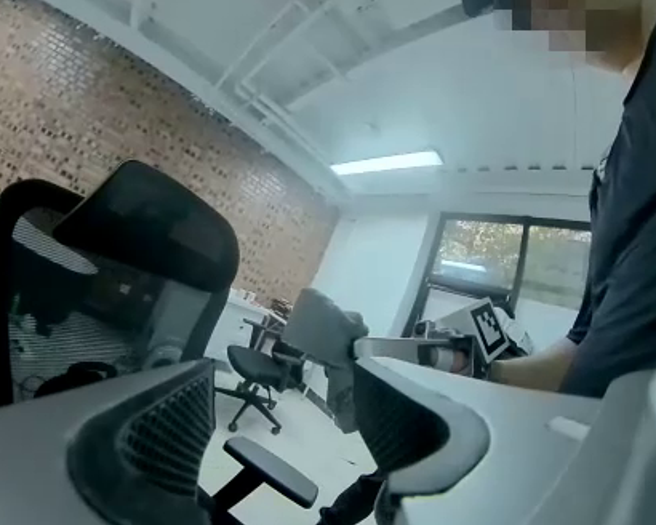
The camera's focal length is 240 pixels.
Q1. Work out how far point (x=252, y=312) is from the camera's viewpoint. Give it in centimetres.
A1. 231 cm

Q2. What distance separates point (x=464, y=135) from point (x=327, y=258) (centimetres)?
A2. 227 cm

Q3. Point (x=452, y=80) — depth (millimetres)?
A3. 1469 mm

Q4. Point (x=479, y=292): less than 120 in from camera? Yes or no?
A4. Yes

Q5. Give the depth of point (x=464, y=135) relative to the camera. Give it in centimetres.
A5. 196 cm

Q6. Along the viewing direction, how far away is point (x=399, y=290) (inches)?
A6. 104 in

